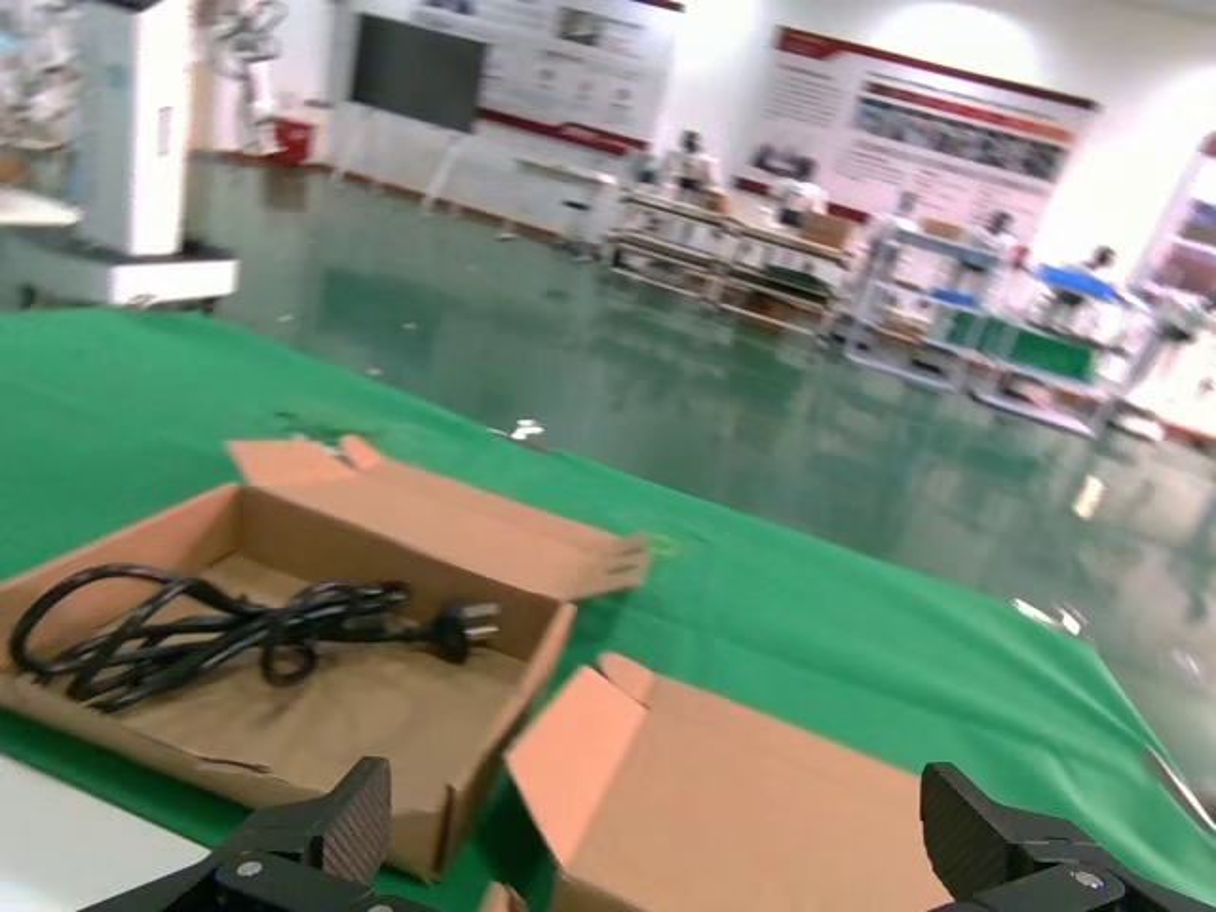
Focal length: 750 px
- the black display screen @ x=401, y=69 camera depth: 6264 millimetres
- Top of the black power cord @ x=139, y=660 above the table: 47 millimetres
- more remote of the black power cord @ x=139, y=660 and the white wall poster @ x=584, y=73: the white wall poster
